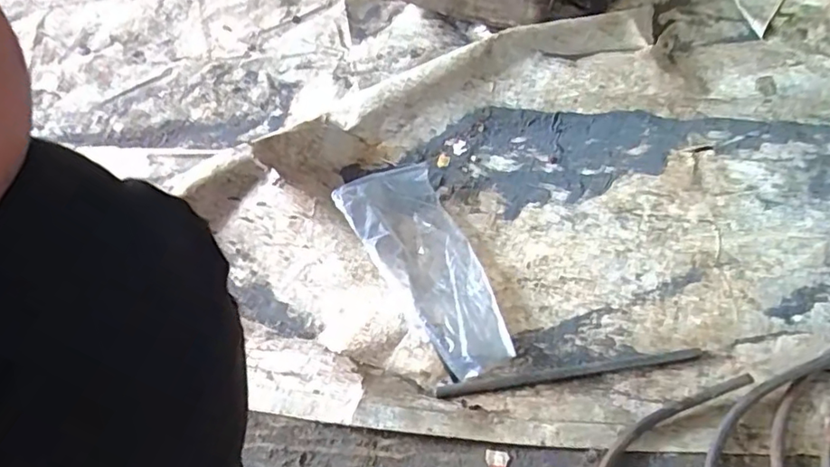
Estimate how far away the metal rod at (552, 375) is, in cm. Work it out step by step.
Endpoints: (435, 392), (702, 352)
Real size: about 30.0 cm
Apparent size = sqrt((702 - 435)^2 + (392 - 352)^2) = 270 px
Focal length: about 580 px
Depth = focal length * real size / apparent size = 580 * 30.0 / 270 = 64.4 cm
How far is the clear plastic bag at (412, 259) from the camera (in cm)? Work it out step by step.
Endpoints: (373, 172), (486, 371)
Real size: about 27.8 cm
Apparent size = sqrt((486 - 373)^2 + (371 - 172)^2) = 229 px
Depth = focal length * real size / apparent size = 580 * 27.8 / 229 = 70.4 cm
